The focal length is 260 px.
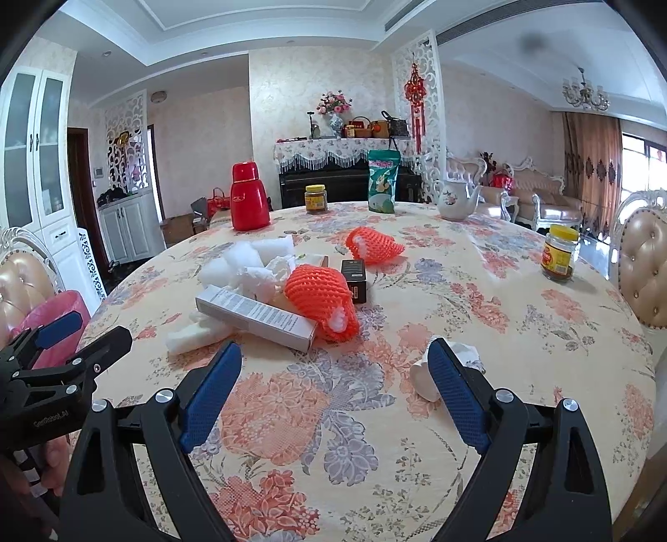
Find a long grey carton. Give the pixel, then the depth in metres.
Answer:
[257, 317], 0.295 metres

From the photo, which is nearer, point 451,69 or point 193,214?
point 451,69

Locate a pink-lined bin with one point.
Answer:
(65, 304)

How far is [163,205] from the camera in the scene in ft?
11.796

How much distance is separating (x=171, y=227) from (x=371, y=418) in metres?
4.421

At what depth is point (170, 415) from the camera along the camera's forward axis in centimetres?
6.2

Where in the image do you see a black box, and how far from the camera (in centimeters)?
[354,279], 38.0 centimeters

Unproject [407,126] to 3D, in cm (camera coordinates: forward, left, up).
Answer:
(255.9, -83.4, 174.5)

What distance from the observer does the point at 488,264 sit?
1.604 feet

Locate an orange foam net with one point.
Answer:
(321,298)

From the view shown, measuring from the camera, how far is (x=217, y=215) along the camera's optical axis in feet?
9.578

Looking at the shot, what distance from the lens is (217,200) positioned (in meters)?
3.722

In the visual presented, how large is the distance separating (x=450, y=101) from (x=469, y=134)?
0.568 meters

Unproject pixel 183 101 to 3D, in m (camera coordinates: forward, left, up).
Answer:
(2.935, 2.494, 2.863)

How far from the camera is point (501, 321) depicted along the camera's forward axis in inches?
12.29

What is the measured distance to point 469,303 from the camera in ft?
1.190

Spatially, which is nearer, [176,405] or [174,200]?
[176,405]

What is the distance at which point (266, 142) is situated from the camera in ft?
8.433

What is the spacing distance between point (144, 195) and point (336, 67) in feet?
9.350

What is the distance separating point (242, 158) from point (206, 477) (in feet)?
14.100

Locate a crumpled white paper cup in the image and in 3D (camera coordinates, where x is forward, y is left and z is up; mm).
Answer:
(422, 380), at (215, -81, -97)

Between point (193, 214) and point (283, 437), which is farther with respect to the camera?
point (193, 214)
